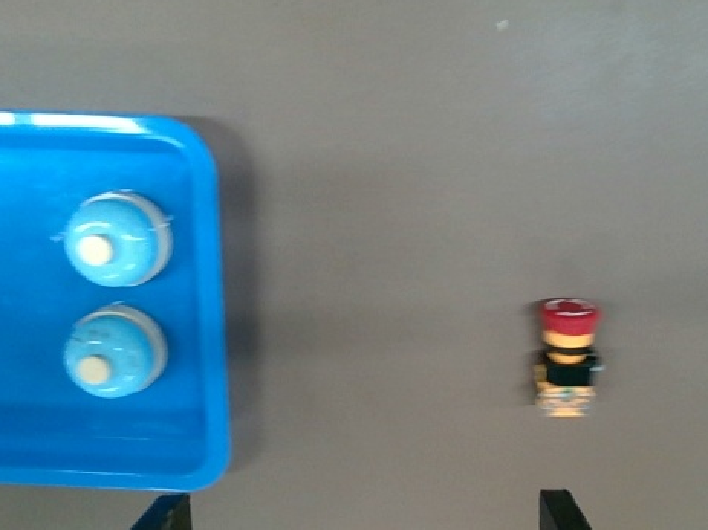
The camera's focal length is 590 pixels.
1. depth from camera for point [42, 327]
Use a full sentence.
Point [42, 327] has a depth from the camera of 17.6 inches.
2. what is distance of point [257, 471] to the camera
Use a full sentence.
Point [257, 471] has a depth from the camera of 18.0 inches.
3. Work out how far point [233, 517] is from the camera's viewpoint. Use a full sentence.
In camera coordinates, point [233, 517] has a depth of 18.5 inches.
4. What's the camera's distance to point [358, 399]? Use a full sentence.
From the viewpoint of this photo, point [358, 399] is 17.1 inches away.
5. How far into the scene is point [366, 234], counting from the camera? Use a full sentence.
Seen from the camera, point [366, 234] lies at a depth of 15.9 inches.
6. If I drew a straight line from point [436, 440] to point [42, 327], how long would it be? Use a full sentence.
Point [42, 327] lies at a distance from point [436, 440] of about 11.8 inches.
